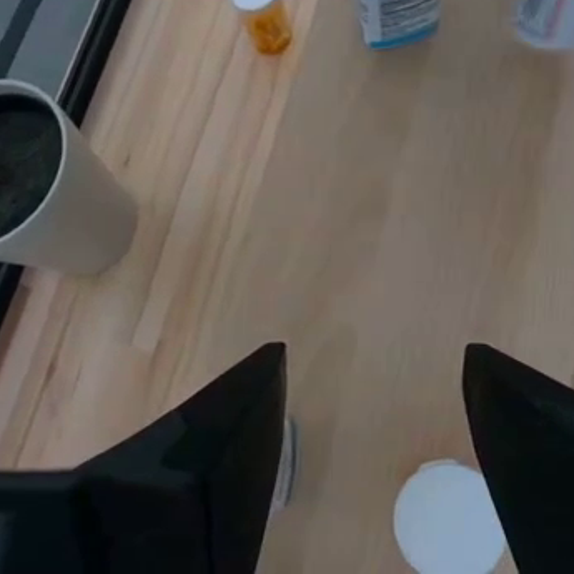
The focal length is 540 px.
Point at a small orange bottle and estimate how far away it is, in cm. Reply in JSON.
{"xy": [267, 22], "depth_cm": 48.8}
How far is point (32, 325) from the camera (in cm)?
49.3
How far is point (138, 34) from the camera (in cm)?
55.8
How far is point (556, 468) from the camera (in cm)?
7.3
